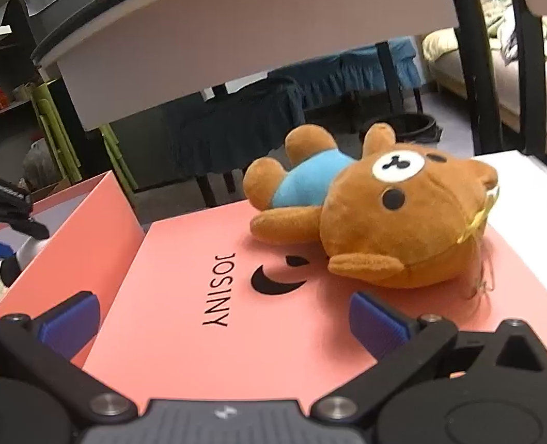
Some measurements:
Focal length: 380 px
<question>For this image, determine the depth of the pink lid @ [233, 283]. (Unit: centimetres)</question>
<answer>32cm</answer>
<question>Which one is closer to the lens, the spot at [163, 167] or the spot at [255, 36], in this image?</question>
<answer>the spot at [255, 36]</answer>
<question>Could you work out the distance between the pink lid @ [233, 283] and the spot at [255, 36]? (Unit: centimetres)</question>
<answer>39cm</answer>
